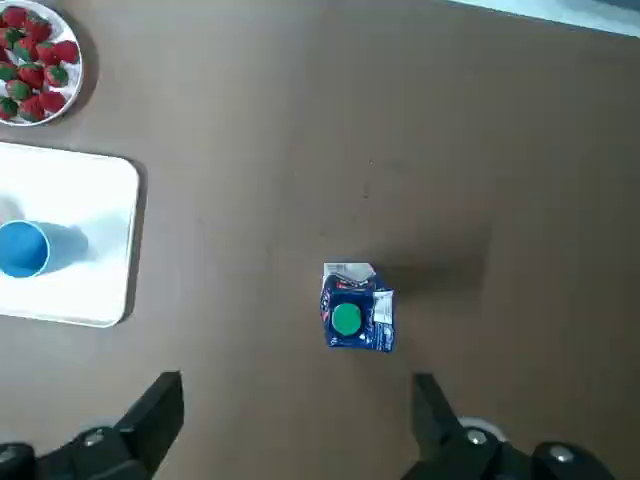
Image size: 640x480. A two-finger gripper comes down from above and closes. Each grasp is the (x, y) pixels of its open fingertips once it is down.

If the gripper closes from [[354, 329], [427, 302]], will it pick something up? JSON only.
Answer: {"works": false, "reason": "finger_hits_object"}

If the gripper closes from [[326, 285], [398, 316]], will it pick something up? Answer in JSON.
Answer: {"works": true}

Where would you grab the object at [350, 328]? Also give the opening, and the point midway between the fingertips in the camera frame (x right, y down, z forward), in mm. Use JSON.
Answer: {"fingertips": [[320, 309], [397, 314]], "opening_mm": 90, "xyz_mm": [44, 82, 450]}

